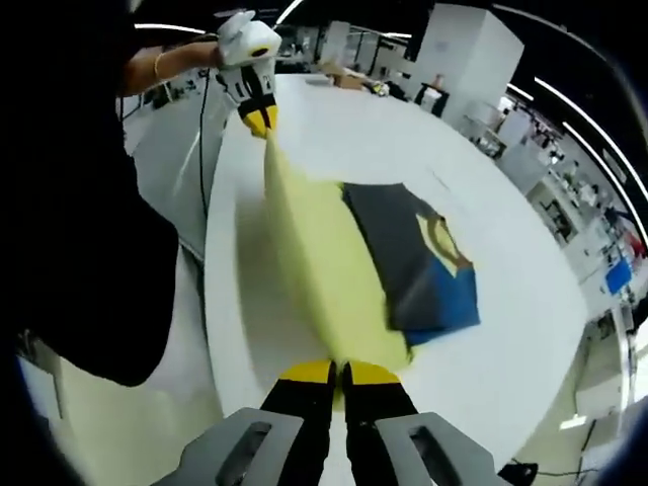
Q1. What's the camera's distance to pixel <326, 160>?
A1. 0.465 m.

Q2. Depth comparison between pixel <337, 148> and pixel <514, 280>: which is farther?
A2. Pixel <337, 148>.

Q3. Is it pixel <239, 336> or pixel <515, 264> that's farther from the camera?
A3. Pixel <515, 264>.

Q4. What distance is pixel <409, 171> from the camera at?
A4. 0.509 m.

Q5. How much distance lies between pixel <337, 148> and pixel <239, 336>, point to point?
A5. 0.491 m.

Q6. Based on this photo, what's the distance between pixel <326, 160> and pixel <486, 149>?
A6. 2.872 m.

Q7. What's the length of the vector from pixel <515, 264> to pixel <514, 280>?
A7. 0.061 m.

